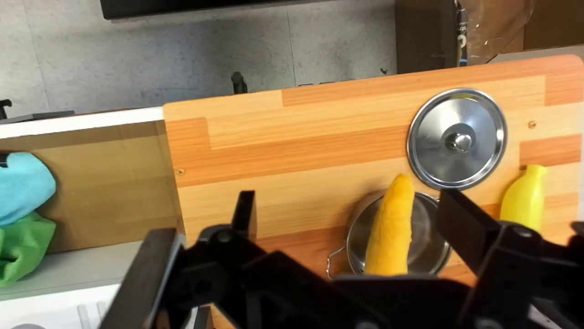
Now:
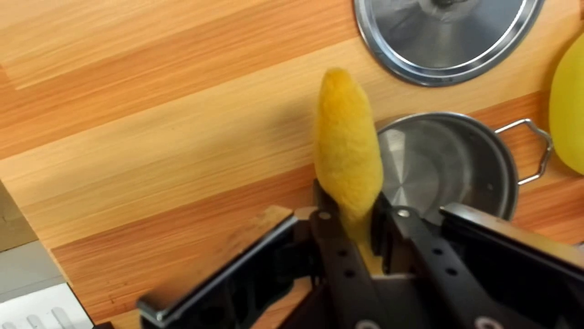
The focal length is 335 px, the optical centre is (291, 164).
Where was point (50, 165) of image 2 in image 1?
[213, 195]
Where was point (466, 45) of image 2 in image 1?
[460, 172]
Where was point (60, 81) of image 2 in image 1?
[238, 149]
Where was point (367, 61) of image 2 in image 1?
[408, 170]
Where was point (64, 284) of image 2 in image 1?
hidden
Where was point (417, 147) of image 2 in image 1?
[427, 223]
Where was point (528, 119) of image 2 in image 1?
hidden
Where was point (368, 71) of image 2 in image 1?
[407, 176]
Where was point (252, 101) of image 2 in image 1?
[341, 180]
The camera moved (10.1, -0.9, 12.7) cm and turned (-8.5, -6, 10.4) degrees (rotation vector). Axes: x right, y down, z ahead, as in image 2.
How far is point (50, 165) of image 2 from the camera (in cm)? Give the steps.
Same point in image 1: (213, 195)
Lens distortion: small
Corrected for the turn = (213, 195) rotated by (8.5, 6, -10.4) degrees = (252, 155)
Disparity in x = 252 - 50 = 202 px
Pixels from centre = 252 - 291 = -39 px
Depth = (focal length · move right - pixels from centre · move ahead) / disparity = (335 · 10.1 - (-39) · 12.7) / 202 = (3383.5 - (-495.3)) / 202 = 3878.8 / 202 = 19.2 cm
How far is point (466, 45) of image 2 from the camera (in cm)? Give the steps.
Same point in image 1: (460, 172)
Lens distortion: small
Corrected for the turn = (460, 172) rotated by (8.5, 6, -10.4) degrees = (503, 85)
Disparity in y = 85 - 45 = 40 px
Pixels from centre = 85 - 164 = -79 px
Depth = (focal length · move down - pixels from centre · move ahead) / disparity = (335 · (-0.9) - (-79) · 12.7) / 40 = (-301.5 - (-1003.3)) / 40 = 701.8 / 40 = 17.5 cm
